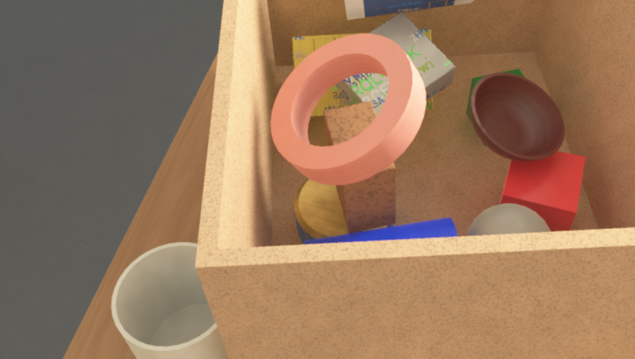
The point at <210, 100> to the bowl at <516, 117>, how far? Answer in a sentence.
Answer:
The vector from the point at <210, 100> to the bowl at <516, 117> has a length of 12.4 inches.
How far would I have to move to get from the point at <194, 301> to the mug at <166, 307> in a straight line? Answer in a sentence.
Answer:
The real-world distance between the point at <194, 301> and the mug at <166, 307> is approximately 0.9 inches.
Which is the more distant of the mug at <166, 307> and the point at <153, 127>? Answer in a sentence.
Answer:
Of the mug at <166, 307> and the point at <153, 127>, the one farther from the camera is the point at <153, 127>.
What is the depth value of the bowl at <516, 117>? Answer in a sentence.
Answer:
The range from the camera to the bowl at <516, 117> is 21.5 inches.
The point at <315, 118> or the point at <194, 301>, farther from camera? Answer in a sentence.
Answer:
Of the point at <315, 118> and the point at <194, 301>, the one with the larger depth is the point at <315, 118>.
